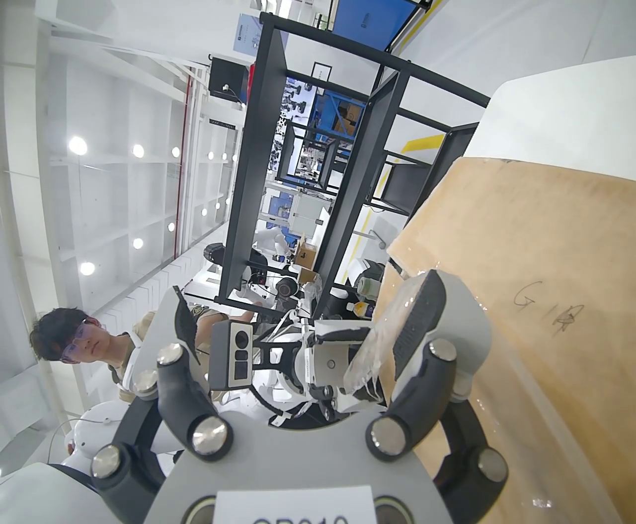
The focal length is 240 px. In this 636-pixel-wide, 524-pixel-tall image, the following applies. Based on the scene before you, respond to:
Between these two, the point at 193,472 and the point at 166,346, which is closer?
the point at 193,472

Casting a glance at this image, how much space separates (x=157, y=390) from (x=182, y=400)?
0.015 meters

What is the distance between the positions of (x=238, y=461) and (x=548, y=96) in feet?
1.686

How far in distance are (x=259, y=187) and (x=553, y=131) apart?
755 mm

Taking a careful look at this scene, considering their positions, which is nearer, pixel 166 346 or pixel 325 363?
pixel 166 346

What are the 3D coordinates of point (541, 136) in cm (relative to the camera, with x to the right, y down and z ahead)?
(32.3, -17.4, 30.3)

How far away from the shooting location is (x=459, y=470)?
65mm

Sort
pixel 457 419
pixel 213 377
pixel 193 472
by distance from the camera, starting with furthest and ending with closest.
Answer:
pixel 213 377, pixel 457 419, pixel 193 472

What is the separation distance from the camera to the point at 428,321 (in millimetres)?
82

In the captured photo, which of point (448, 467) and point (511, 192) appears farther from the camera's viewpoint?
point (511, 192)

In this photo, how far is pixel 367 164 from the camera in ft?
2.086

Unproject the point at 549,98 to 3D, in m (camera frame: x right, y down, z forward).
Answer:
(0.338, -0.229, 0.296)

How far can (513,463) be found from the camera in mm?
107

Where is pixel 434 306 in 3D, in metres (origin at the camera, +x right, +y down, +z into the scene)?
(0.044, 0.016, 0.084)

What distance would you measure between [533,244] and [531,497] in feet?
0.409

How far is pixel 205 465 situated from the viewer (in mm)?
53

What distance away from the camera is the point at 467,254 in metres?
0.180

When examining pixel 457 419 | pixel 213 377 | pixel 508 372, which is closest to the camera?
pixel 457 419

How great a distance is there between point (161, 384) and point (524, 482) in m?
0.161

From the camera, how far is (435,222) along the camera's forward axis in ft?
0.766

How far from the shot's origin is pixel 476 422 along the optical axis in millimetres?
74

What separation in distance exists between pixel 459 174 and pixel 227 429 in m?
0.257

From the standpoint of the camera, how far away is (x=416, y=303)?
95mm
